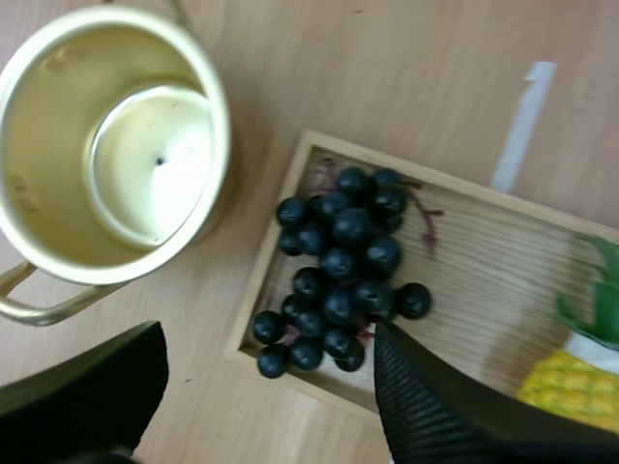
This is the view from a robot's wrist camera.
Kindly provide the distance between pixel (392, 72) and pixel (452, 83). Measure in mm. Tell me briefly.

From pixel (392, 72) to pixel (452, 83) it is 41 mm.

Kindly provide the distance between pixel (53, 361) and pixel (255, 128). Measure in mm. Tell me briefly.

From pixel (53, 361) to pixel (255, 128) it is 254 mm.

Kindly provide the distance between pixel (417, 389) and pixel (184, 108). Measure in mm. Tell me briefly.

From pixel (417, 389) to pixel (184, 108) it is 268 mm.

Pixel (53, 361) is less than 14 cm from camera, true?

no

